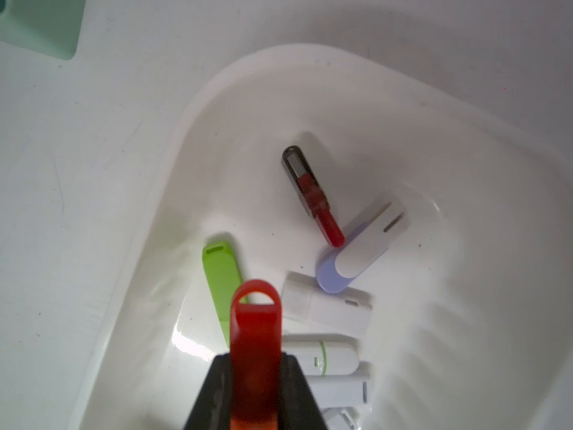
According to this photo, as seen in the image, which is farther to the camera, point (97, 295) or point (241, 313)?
point (97, 295)

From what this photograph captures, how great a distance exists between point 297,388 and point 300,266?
0.090m

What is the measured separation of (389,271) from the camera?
172 mm

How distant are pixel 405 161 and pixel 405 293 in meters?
0.071

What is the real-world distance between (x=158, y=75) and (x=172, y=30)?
0.93 inches

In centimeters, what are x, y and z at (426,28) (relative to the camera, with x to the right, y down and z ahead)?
(7.4, -9.4, 16.1)

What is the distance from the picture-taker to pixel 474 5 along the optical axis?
0.163 m

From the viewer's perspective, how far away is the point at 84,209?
0.149 metres

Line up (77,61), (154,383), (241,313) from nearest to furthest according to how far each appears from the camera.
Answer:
(241,313) < (77,61) < (154,383)

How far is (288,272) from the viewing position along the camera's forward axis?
0.544 feet

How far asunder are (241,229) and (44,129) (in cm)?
12.9

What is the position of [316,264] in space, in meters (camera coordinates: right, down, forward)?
(0.017, 0.027, 0.167)

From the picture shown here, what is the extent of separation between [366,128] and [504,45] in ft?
0.273

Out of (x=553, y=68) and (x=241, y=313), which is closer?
(x=241, y=313)

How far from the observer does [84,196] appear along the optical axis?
0.488 ft

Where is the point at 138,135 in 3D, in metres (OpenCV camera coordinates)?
(-0.086, -0.043, 0.148)

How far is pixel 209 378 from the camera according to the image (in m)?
0.079

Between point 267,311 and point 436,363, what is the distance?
143 millimetres

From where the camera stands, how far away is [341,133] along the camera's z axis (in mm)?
160

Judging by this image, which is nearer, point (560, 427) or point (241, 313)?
point (241, 313)

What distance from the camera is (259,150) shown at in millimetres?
156

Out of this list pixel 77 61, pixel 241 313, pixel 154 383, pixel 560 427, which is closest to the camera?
pixel 241 313

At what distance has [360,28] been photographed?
156 millimetres
